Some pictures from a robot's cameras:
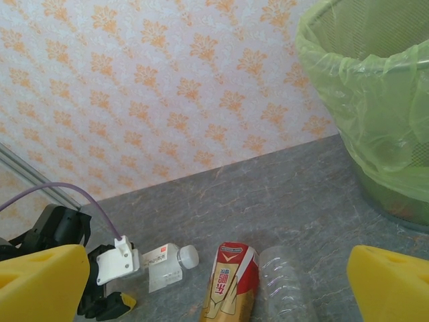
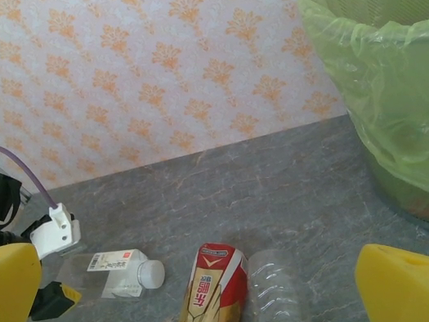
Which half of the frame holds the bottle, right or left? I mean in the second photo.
Right
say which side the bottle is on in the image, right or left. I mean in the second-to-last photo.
Right
